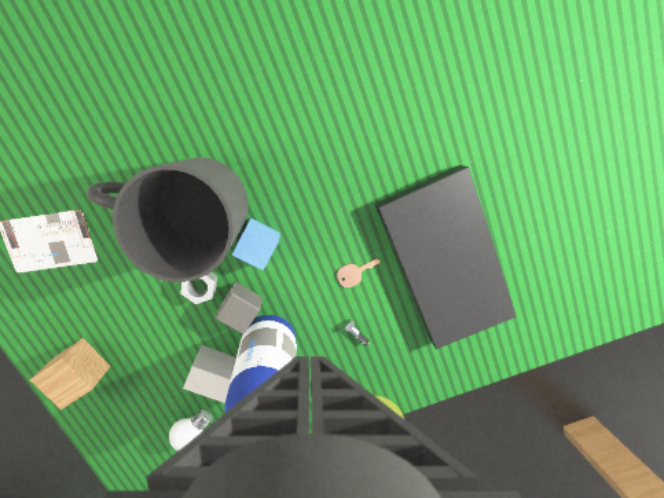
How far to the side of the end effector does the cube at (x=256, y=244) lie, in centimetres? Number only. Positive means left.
4.9
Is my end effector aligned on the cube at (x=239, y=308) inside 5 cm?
no
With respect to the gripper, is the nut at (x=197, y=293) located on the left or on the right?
left
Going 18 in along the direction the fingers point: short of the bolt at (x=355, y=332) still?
no
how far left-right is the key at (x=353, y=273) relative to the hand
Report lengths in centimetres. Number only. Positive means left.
-4.8
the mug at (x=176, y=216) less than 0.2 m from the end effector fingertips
no
